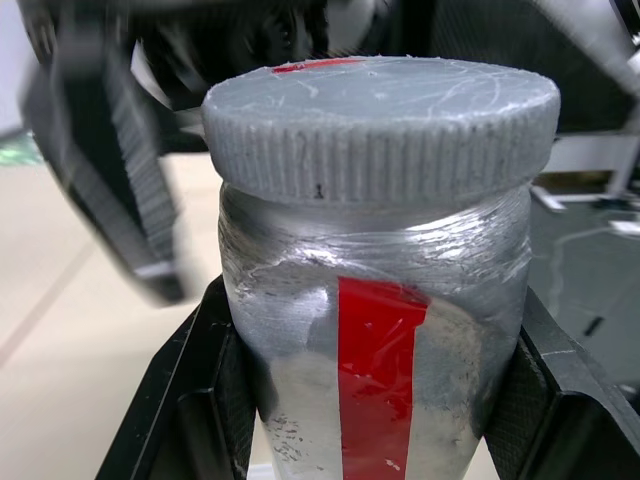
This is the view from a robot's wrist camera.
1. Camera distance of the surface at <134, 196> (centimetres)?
around 6.5 cm
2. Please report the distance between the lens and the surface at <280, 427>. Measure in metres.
around 0.072 m
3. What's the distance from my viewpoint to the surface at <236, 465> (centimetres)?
around 6.9 cm
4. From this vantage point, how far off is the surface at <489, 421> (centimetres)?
around 7.2 cm
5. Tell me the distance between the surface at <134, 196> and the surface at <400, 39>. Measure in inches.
around 2.9 in
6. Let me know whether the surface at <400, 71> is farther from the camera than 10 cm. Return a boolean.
false
